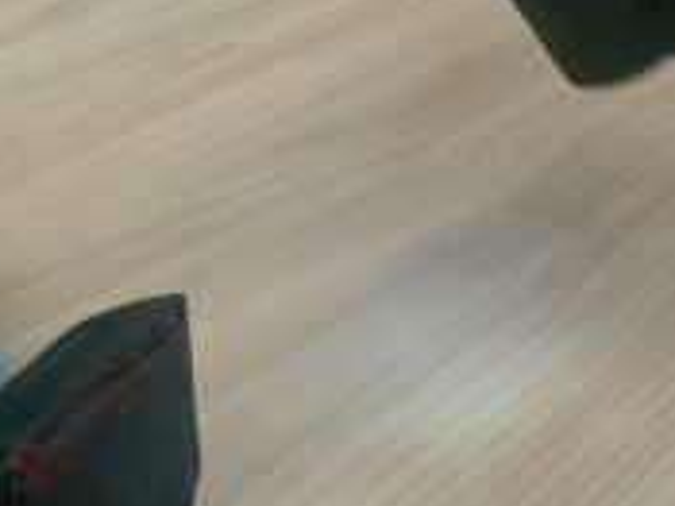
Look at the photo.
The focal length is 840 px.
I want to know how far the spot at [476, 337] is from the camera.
It's 10.2in away.
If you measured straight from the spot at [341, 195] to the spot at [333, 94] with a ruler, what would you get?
My estimate is 2.2in.
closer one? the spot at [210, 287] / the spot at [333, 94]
That would be the spot at [210, 287].
